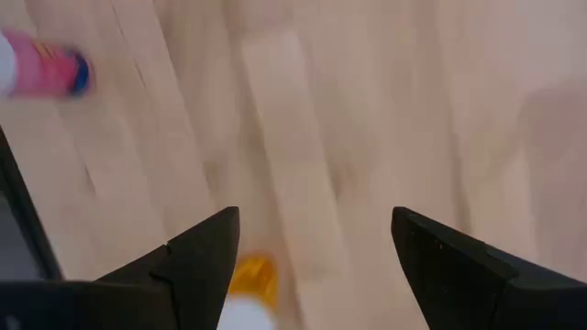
Name the side of the pink bottle @ 46,68 where the white cap @ 245,315 is, right or left.

right

Splitting the photo down the middle, which half would be wrong to throw away if the pink bottle @ 46,68 is needed, left or right?

left

